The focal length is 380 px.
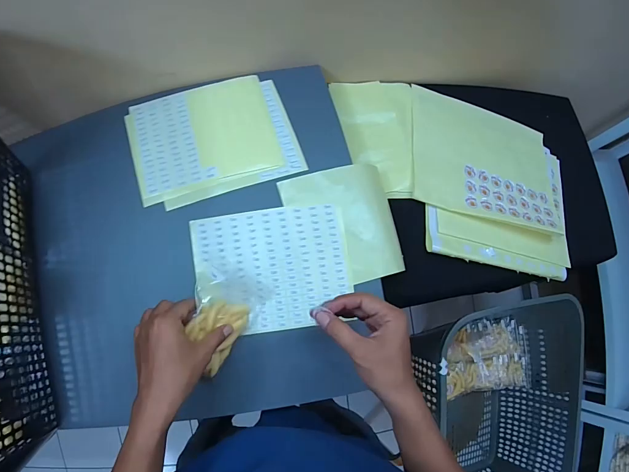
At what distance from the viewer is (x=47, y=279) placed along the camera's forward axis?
449 millimetres

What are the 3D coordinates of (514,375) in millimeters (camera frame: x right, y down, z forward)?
(562, 333, 863)

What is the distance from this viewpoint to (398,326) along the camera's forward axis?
0.366 meters

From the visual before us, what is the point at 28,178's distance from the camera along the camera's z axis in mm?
476

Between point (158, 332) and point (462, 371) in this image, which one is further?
point (462, 371)

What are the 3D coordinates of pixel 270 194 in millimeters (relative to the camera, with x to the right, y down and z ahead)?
(-59, -57, 518)

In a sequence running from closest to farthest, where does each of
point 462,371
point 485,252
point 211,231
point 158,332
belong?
point 158,332 → point 211,231 → point 485,252 → point 462,371

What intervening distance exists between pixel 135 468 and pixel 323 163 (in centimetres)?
45.4

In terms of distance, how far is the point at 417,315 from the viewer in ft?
4.711

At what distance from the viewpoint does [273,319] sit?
48.6 centimetres

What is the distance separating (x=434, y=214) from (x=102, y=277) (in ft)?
1.727

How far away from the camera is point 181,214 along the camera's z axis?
1.637 feet

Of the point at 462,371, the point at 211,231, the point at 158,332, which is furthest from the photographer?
the point at 462,371

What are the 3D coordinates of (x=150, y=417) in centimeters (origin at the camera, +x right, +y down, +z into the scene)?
(-16.0, 18.2, 32.0)

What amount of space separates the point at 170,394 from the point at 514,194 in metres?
0.658

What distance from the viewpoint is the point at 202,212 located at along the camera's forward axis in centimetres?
50.4

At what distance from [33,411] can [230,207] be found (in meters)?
0.381

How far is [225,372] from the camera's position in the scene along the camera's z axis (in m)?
0.458

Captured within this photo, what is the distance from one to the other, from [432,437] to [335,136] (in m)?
0.414

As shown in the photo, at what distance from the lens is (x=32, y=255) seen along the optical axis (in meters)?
0.450

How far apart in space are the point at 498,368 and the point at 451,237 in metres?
0.515

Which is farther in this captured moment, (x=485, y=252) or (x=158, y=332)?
(x=485, y=252)
